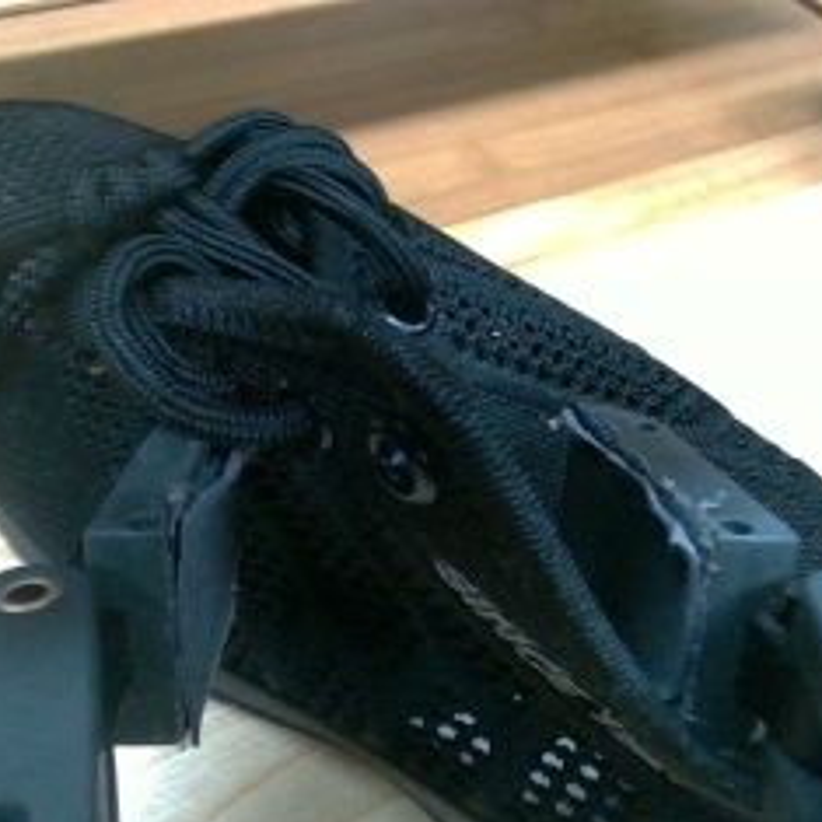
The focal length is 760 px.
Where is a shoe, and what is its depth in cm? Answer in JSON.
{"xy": [197, 288], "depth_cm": 9.8}
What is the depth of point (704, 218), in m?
0.253
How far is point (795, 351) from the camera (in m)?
0.225
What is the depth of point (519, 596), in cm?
8.8
